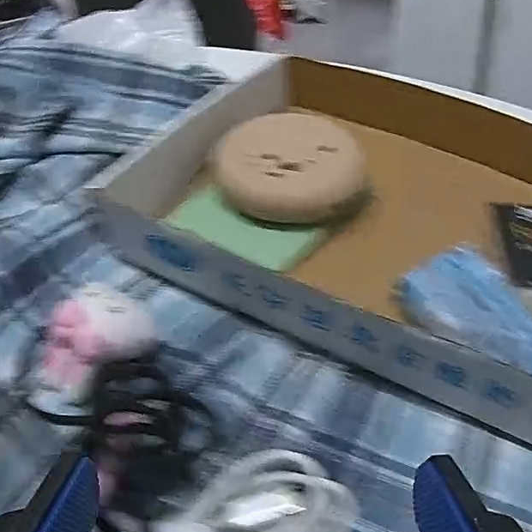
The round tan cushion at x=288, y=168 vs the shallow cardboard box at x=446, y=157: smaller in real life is the round tan cushion.
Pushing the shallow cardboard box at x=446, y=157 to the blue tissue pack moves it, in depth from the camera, closer
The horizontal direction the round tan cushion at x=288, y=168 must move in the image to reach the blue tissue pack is right.
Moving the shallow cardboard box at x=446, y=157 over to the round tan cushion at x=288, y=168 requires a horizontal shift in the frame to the left.
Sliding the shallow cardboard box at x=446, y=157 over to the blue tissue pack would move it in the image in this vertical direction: down.
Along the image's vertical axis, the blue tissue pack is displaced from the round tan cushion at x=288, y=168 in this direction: down.
